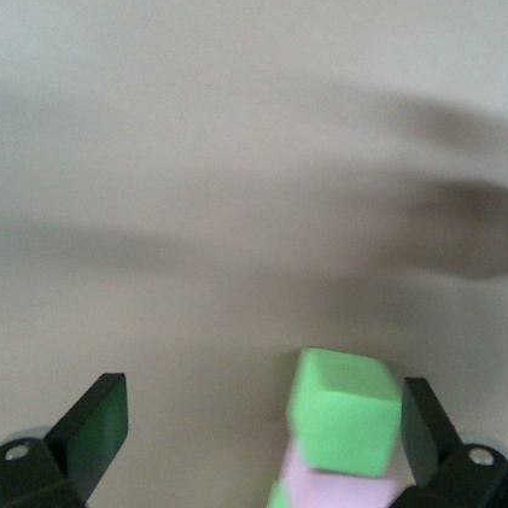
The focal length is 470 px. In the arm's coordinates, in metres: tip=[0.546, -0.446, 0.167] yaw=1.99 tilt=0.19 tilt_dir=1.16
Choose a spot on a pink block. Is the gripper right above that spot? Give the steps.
Pink block: at (313, 489)
Where the gripper would land: (248, 258)
Error right in the image ~ 0.036 m
Error up in the image ~ -0.150 m
Image right, in the arm's axes = (cos(yaw), sin(yaw)) = (cos(1.99), sin(1.99)) = (-0.407, 0.913)
Image up, in the arm's axes = (-sin(yaw), cos(yaw)) = (-0.913, -0.407)
Move = error right * image right + error up * image up = 0.036 * (-0.407, 0.913) + (-0.150) * (-0.913, -0.407) = (0.122, 0.094) m
New position = tip + move = (0.546, -0.446) + (0.122, 0.094) = (0.668, -0.352) m
Length of the move = sqrt(0.122**2 + 0.094**2) = 0.154 m
Lined up (within 0.02 m)? 0.154 >= 0.02, so no
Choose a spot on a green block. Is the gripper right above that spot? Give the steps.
Green block: at (345, 396)
Where the gripper would land: (248, 258)
Error right in the image ~ 0.058 m
Error up in the image ~ -0.079 m
Image right, in the arm's axes = (cos(yaw), sin(yaw)) = (cos(1.99), sin(1.99)) = (-0.407, 0.913)
Image up, in the arm's axes = (-sin(yaw), cos(yaw)) = (-0.913, -0.407)
Move = error right * image right + error up * image up = 0.058 * (-0.407, 0.913) + (-0.079) * (-0.913, -0.407) = (0.049, 0.085) m
New position = tip + move = (0.546, -0.446) + (0.049, 0.085) = (0.595, -0.361) m
Length of the move = sqrt(0.049**2 + 0.085**2) = 0.098 m
Lined up (within 0.02 m)? 0.098 >= 0.02, so no
